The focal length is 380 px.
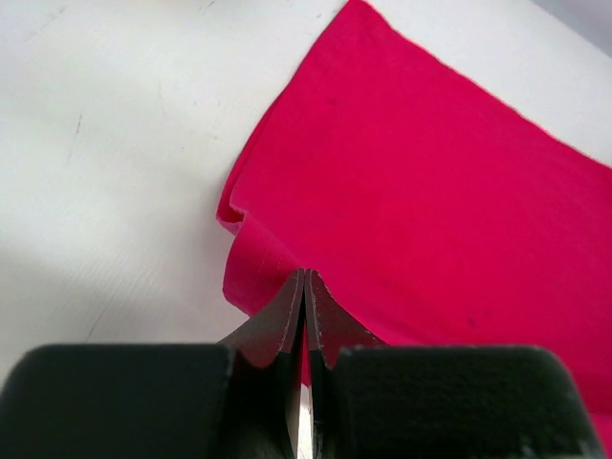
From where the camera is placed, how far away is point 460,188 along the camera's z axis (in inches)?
14.67

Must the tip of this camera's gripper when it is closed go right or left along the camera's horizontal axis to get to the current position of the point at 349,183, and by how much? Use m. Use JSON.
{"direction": "right", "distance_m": 0.039}

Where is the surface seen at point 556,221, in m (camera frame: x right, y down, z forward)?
(0.266, -0.015, 0.398)

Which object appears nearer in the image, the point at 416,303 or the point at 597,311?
the point at 416,303

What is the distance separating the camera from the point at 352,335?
83 millimetres

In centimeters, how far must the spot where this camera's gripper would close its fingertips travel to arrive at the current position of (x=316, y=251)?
15.8

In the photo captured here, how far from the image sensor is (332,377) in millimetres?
43

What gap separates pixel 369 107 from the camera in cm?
37.2

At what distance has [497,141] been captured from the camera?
0.407 meters

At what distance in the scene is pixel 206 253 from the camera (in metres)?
0.286

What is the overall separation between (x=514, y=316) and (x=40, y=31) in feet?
1.559

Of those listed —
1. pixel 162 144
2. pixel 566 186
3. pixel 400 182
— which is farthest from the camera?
pixel 566 186

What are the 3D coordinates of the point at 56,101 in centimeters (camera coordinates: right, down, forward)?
(-19.4, -10.3, 28.7)

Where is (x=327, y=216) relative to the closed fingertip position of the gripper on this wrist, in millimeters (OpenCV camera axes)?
(18, -33, 169)

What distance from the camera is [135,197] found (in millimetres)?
283

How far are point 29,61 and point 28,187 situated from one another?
0.106m

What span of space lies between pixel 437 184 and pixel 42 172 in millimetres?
334

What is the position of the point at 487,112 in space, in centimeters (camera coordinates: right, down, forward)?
(20.0, -13.7, 41.5)

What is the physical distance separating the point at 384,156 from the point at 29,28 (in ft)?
1.036

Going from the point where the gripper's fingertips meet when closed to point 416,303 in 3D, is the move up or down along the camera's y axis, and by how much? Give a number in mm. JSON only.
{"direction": "down", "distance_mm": 41}

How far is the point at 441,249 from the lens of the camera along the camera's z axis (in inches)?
13.52

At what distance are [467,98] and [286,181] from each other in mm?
242

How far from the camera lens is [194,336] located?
0.266 metres

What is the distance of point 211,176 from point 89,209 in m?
0.093

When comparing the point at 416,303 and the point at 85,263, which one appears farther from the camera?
the point at 416,303

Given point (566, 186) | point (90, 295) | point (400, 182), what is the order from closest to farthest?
1. point (90, 295)
2. point (400, 182)
3. point (566, 186)

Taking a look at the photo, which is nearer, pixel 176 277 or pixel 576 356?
pixel 176 277
